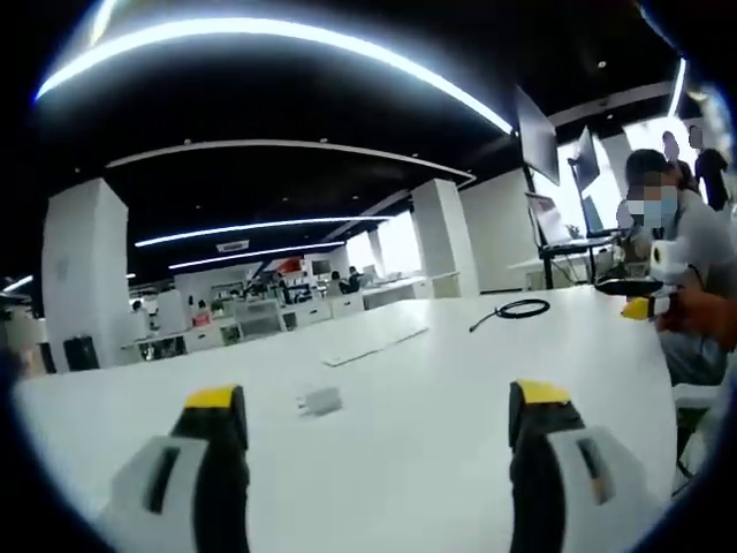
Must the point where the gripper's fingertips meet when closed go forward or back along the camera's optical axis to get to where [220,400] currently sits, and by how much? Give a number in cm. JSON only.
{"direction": "back", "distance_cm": 4.9}

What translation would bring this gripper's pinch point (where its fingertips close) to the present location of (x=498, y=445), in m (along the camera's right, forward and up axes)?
(0.118, 0.037, -0.107)

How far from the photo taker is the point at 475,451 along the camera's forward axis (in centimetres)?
16.5

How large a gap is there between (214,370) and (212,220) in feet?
14.727

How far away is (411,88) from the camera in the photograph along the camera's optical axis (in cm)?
216.3

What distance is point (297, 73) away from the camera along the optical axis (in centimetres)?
160.8

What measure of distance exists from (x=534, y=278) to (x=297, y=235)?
544.7cm

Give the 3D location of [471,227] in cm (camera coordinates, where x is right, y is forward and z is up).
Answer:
(238.8, 546.0, 115.1)

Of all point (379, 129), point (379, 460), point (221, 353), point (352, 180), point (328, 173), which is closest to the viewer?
point (379, 460)

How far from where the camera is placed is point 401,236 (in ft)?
20.371

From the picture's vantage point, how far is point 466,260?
4834mm

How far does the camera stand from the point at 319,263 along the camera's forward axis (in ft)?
18.824

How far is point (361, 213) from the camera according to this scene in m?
6.106

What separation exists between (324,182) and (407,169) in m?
1.593

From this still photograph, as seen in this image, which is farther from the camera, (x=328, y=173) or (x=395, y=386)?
(x=328, y=173)

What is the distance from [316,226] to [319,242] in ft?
1.756

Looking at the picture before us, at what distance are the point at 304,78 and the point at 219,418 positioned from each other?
2.632 m

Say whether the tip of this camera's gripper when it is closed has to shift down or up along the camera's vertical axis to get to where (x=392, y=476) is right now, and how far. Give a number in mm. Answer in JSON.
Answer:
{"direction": "down", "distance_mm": 128}

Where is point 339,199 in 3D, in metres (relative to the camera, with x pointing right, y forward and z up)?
(-0.716, 4.972, 1.601)

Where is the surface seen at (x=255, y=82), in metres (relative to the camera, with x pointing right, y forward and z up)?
(-1.101, 1.527, 1.802)

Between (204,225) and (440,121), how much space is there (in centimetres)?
462.4

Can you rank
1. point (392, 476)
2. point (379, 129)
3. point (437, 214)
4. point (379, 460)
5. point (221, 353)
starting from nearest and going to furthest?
point (392, 476) → point (379, 460) → point (221, 353) → point (379, 129) → point (437, 214)

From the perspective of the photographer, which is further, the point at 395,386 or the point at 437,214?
the point at 437,214

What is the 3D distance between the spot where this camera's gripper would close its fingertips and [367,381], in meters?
0.299

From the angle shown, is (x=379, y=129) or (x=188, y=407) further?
(x=379, y=129)

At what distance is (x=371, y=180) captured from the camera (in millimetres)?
4451

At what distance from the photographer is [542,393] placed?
7.3cm
